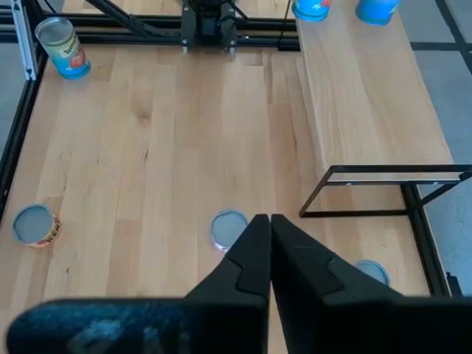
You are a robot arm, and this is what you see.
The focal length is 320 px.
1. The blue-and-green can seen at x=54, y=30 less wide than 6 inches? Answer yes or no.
Yes.
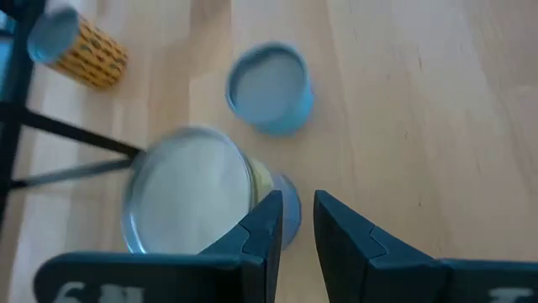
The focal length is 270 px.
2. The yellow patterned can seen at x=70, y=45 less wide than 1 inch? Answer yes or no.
No.
